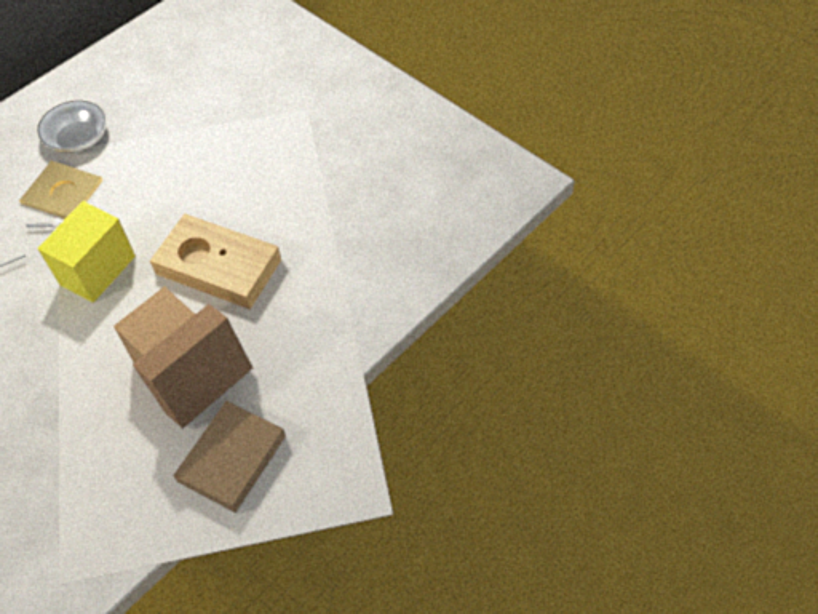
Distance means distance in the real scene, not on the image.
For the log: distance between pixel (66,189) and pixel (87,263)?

19.2cm

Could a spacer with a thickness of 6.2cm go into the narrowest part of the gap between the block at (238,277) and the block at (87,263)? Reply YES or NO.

NO

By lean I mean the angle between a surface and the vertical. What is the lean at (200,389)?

14°

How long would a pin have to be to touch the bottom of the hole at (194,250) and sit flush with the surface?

1.7cm

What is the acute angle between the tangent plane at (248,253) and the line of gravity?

90°

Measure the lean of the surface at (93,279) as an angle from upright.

0°

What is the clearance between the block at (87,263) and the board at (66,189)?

5.4cm

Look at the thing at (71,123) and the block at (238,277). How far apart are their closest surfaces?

19.0cm

